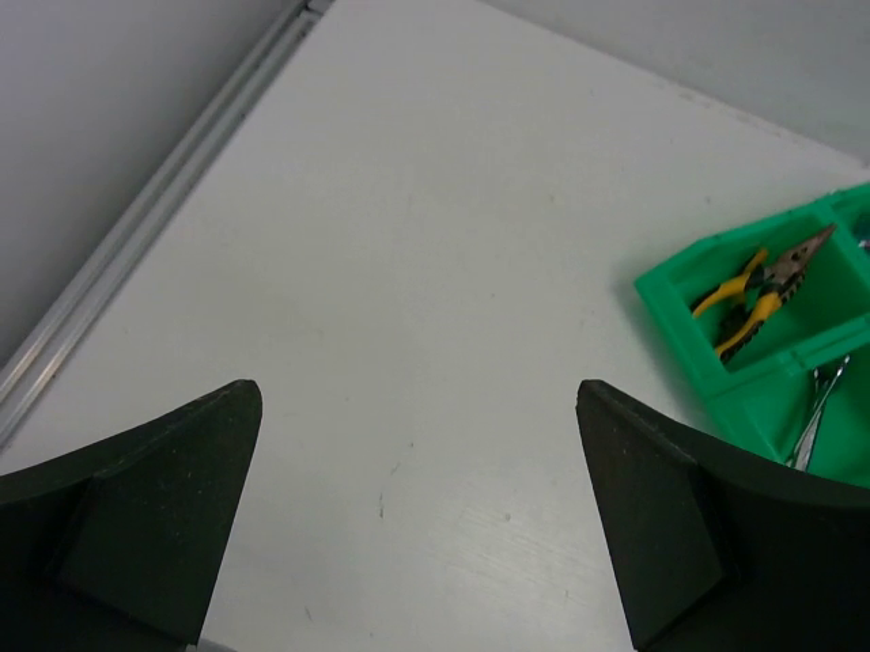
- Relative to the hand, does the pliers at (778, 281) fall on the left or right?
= right
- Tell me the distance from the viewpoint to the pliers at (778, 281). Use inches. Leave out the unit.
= 18.3
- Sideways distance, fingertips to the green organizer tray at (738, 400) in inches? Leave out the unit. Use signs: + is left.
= -9.7
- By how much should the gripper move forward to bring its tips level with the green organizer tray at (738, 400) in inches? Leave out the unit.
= 5.7
